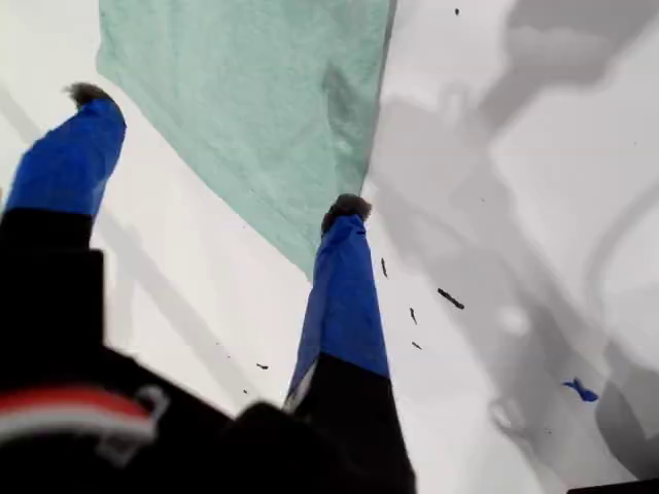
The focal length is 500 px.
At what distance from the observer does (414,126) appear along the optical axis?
263mm

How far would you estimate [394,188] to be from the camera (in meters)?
0.275

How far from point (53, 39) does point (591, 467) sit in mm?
487

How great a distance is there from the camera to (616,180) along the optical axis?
220mm

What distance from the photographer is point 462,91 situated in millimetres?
247

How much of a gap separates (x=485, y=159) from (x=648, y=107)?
0.068 meters

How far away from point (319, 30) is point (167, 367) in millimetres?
296

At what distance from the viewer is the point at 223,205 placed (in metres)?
0.348

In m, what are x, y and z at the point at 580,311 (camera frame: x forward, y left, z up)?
(0.237, -0.118, -0.029)

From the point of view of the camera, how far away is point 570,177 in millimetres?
229

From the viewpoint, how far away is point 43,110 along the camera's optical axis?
1.503 feet

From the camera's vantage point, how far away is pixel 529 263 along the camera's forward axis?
245 millimetres

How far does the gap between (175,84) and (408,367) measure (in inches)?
9.52

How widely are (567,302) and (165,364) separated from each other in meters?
0.321

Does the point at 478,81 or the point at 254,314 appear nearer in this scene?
the point at 478,81

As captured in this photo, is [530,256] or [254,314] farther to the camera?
[254,314]

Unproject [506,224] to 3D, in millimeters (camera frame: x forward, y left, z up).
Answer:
(247, -88, 11)

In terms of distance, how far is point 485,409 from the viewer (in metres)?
0.271

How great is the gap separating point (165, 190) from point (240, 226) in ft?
0.266

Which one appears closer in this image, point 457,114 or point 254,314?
point 457,114

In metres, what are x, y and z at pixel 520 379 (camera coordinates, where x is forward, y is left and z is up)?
(0.257, -0.099, -0.066)
